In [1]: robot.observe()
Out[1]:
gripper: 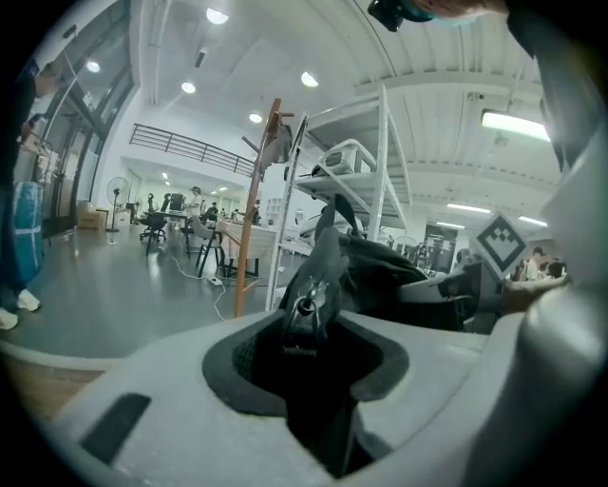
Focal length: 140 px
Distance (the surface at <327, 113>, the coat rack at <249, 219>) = 86.3 cm
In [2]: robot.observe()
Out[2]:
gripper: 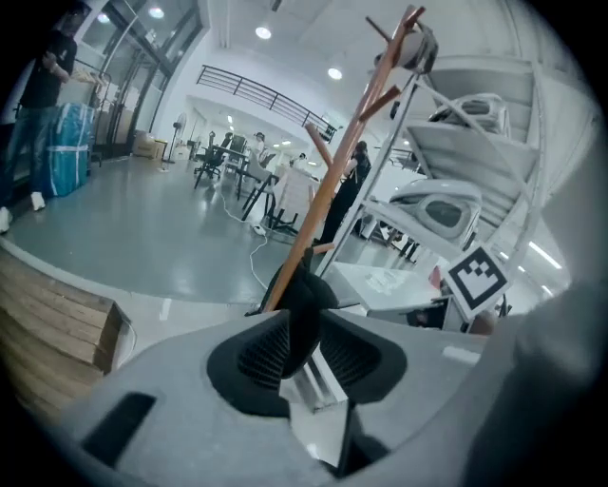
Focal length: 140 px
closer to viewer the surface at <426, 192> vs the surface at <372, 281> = the surface at <426, 192>
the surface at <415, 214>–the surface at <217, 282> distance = 106.1 cm
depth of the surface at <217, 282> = 78.8 cm
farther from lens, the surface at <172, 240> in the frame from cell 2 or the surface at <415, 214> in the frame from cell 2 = the surface at <172, 240> in the frame from cell 2
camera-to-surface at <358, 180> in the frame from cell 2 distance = 148.5 cm
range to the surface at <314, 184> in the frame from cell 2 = 149.1 cm
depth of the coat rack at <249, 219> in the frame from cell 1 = 54.7 cm
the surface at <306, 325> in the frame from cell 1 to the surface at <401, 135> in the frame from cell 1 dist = 282.6 cm
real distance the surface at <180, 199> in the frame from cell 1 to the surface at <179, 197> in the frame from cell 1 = 6.0 cm
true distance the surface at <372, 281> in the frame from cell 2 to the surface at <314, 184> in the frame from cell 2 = 115.5 cm
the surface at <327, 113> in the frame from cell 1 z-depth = 75.4 cm
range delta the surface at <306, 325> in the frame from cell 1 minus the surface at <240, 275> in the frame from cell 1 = -47.9 cm
